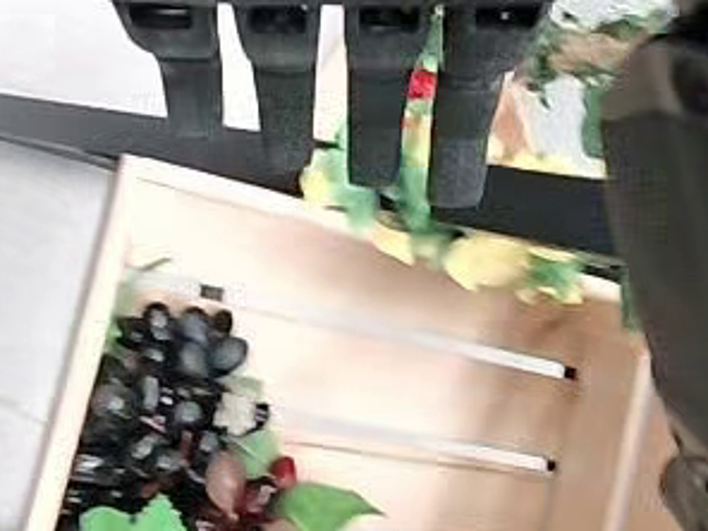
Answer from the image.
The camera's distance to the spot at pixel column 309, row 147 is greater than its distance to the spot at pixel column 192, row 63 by 3.1 cm.
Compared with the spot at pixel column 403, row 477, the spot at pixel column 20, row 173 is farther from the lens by 23.3 cm.
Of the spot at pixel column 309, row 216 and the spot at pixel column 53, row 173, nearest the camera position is the spot at pixel column 309, row 216.
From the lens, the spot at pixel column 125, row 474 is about 35.1 cm away.
